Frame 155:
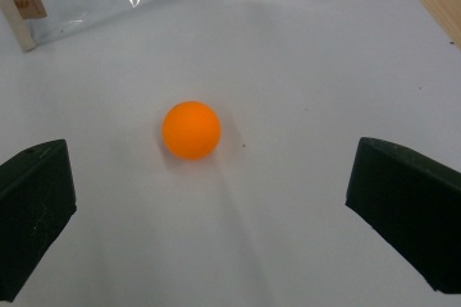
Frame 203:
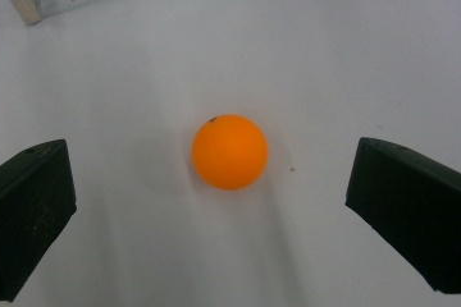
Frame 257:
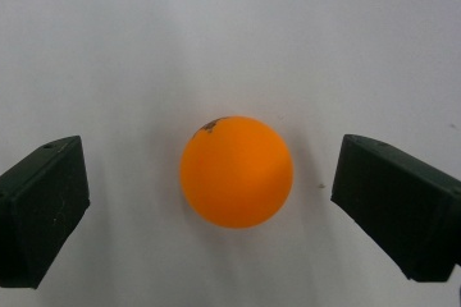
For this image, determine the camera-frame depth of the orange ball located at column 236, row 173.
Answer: 3.4 inches
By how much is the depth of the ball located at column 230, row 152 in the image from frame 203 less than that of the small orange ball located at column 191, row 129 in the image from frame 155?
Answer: 1.7 inches
